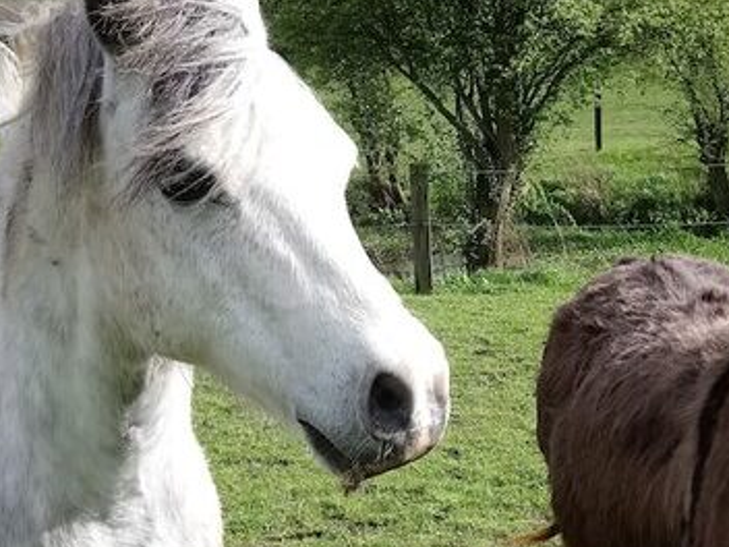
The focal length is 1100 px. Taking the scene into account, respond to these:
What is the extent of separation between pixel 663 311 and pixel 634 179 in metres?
14.7

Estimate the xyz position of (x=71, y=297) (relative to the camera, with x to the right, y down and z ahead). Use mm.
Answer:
(-567, 49, 2214)

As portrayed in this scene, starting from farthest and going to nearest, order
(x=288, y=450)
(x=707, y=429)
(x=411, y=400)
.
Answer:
(x=288, y=450) → (x=707, y=429) → (x=411, y=400)

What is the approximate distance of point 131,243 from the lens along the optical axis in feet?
6.68

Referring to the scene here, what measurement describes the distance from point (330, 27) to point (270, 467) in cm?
969

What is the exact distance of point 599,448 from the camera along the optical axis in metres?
3.34

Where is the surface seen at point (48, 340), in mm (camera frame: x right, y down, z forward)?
(-621, 136, 2253)

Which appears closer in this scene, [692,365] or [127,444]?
[127,444]

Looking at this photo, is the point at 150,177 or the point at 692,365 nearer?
the point at 150,177

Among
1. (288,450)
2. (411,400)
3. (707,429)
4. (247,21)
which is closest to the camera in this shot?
(411,400)

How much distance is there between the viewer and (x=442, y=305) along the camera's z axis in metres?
11.0

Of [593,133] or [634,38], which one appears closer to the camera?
[634,38]

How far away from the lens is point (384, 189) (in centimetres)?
1667

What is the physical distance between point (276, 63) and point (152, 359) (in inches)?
25.2

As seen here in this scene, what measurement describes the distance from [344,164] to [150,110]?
1.18 feet

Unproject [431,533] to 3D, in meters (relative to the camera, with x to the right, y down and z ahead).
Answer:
(0.34, 1.32, 5.55)

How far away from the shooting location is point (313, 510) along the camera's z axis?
597 cm

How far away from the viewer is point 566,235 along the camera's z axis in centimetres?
1554

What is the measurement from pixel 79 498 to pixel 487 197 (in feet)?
42.9

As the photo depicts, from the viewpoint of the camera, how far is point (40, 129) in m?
2.17

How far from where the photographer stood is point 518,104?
15.2 metres

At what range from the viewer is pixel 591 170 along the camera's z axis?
1769 centimetres

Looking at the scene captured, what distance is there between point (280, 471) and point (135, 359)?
4511 mm
